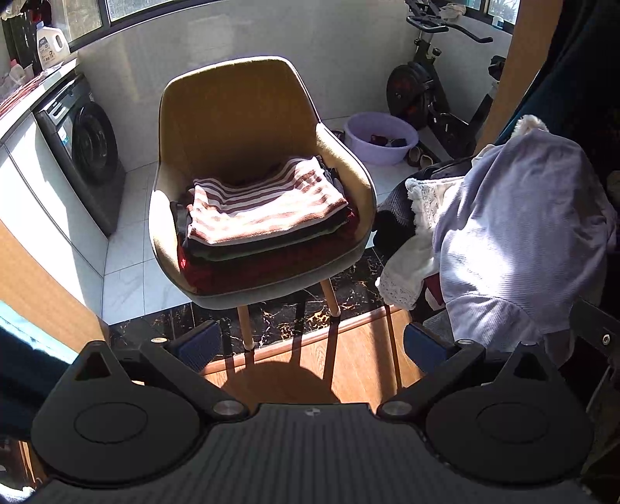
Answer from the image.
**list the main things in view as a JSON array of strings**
["chair", "folded clothes", "washing machine", "basin", "exercise bike", "draped clothes", "jug", "gripper"]

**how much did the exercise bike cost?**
I can't tell its price from the photo.

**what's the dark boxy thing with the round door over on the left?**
It's a front-loading washing machine.

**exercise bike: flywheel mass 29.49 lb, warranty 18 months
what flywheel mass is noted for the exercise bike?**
The exercise bike's flywheel mass is noted as 29.49 lb.

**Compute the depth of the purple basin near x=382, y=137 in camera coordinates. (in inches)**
71.6 inches.

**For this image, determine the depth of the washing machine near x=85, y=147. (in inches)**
43.8 inches.

